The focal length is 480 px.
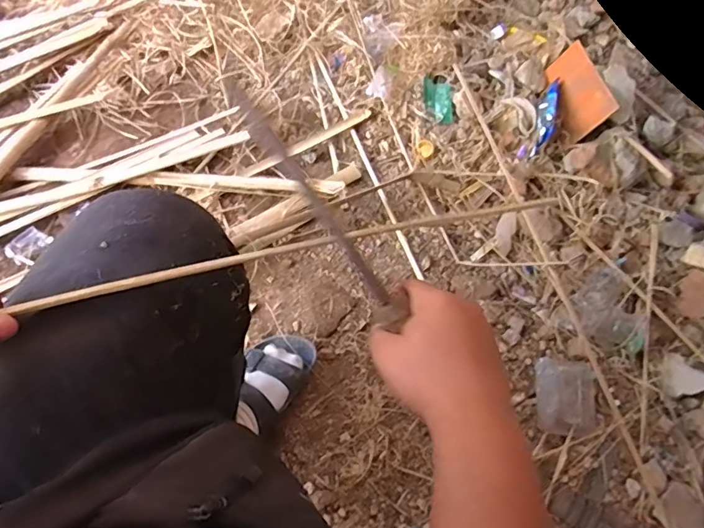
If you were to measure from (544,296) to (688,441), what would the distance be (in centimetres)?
31.1

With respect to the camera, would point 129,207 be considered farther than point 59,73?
No

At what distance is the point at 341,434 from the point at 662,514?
491 millimetres

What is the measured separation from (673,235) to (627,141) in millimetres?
200

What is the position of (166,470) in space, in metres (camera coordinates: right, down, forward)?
(-0.115, 0.128, 0.298)

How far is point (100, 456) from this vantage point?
280mm

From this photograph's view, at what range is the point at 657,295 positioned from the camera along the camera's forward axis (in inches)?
33.84

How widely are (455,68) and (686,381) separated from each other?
747mm

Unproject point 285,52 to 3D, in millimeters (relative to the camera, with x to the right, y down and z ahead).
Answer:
(-155, -492, 1114)

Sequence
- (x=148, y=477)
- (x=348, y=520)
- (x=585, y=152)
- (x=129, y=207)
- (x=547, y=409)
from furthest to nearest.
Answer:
(x=585, y=152) > (x=547, y=409) > (x=348, y=520) > (x=129, y=207) > (x=148, y=477)

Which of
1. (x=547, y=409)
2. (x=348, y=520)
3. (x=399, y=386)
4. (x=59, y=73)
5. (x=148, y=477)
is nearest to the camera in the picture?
(x=148, y=477)

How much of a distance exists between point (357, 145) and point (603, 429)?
695mm

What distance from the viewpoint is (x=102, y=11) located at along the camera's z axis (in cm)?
111.6

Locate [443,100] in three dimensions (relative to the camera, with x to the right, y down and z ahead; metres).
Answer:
(0.194, -0.347, 1.019)

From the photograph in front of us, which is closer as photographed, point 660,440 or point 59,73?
point 660,440

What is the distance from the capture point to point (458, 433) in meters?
0.283

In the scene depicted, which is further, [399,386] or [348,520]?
[348,520]

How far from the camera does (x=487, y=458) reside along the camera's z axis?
26.7cm

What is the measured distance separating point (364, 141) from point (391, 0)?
39.9 centimetres

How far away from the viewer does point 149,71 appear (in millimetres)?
1076

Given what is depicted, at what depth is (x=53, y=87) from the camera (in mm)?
1036

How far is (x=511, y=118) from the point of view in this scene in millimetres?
991

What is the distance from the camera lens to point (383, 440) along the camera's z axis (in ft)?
2.467
